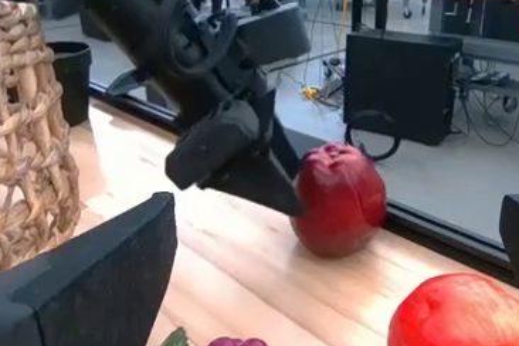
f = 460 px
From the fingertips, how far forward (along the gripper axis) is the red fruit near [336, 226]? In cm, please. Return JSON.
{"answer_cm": 19.7}
